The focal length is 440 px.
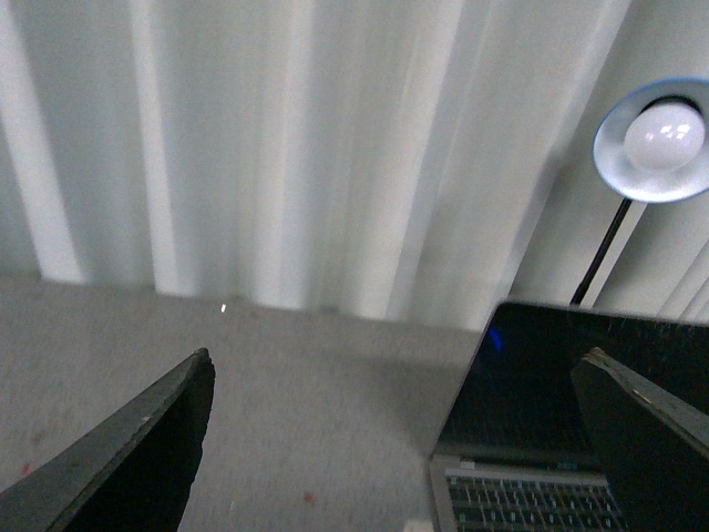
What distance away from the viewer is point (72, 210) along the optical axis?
1.802 feet

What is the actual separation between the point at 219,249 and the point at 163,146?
6.27 inches

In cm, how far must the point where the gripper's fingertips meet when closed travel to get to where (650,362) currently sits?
35.8

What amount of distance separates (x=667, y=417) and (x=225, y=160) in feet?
1.765

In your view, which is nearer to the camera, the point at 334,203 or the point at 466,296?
the point at 334,203

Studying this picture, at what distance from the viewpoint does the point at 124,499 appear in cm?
6.8

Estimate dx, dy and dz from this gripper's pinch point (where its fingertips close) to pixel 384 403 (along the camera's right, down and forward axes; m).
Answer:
(0.027, 0.128, 0.402)

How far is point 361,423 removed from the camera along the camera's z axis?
0.473m

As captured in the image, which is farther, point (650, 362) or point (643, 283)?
point (643, 283)

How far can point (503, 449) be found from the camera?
17.07 inches

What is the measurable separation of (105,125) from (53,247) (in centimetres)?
17.9

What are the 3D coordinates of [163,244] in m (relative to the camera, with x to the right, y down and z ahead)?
(-0.245, -0.037, 0.568)

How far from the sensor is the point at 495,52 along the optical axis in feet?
1.596

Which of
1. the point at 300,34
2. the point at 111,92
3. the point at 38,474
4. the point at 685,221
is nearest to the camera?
the point at 38,474

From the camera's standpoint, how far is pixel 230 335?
0.566 metres

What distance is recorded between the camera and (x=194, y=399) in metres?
0.087

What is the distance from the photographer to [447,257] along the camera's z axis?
628 millimetres

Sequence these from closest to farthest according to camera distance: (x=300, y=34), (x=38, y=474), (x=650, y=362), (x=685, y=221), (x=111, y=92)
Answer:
(x=38, y=474) → (x=650, y=362) → (x=300, y=34) → (x=111, y=92) → (x=685, y=221)

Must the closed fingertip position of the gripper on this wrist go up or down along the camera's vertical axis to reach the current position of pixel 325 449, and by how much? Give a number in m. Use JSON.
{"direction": "down", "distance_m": 0.154}

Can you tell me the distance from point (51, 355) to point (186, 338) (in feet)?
0.465

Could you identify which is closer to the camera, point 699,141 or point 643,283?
point 699,141

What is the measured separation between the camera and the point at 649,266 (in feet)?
2.034

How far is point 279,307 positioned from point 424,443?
280mm

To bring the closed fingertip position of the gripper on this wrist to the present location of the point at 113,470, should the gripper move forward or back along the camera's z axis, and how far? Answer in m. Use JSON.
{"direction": "back", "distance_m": 0.037}

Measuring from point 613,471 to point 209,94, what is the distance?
0.521 m

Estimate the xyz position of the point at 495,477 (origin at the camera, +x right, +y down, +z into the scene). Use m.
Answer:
(0.142, 0.204, 0.439)

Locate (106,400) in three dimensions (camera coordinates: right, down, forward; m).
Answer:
(-0.250, 0.130, 0.444)
